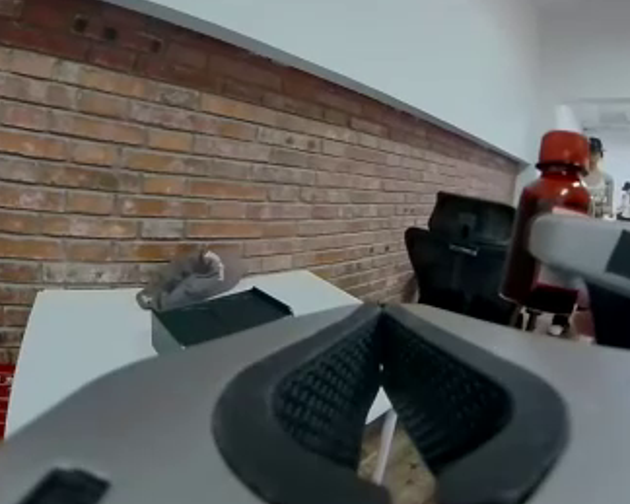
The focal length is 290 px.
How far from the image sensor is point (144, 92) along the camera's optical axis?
639 mm

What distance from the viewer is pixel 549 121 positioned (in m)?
2.098

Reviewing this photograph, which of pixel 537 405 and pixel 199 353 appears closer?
pixel 537 405

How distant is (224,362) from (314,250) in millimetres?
1034

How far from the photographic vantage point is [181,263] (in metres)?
0.779

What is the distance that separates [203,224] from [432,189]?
3.904 ft

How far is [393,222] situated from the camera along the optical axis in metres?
1.358

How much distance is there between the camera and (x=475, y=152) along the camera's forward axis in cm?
172.8

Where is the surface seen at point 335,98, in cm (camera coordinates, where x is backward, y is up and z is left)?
(-96.1, 54.8, -5.9)

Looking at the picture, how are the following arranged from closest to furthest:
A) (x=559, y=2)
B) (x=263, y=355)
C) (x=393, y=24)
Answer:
(x=263, y=355), (x=393, y=24), (x=559, y=2)

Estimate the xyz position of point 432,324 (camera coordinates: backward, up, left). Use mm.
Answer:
(-97, -26, -38)

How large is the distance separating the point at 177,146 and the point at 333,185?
560mm

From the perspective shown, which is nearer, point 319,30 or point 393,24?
point 319,30

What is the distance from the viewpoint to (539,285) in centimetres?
12.3

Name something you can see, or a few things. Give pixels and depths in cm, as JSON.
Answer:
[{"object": "bottle", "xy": [553, 199], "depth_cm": 11.8}, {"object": "box", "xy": [226, 316], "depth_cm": 61.0}]

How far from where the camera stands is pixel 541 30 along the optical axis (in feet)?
6.100

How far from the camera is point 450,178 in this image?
1587 mm

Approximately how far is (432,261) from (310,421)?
110.9 centimetres
